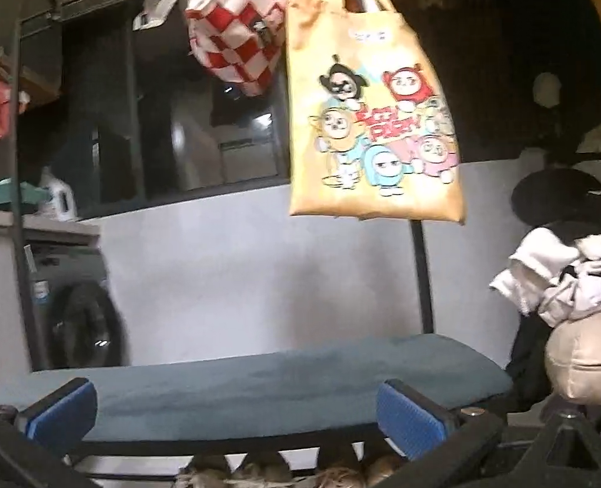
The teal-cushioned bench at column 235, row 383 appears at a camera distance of 1.6 ft.
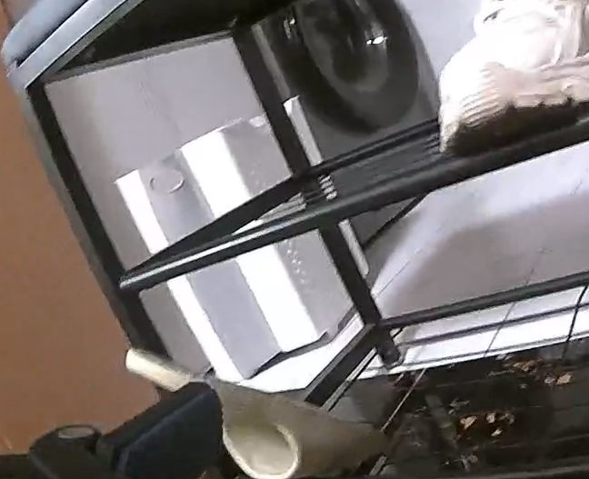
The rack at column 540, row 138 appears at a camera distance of 1.0 ft.
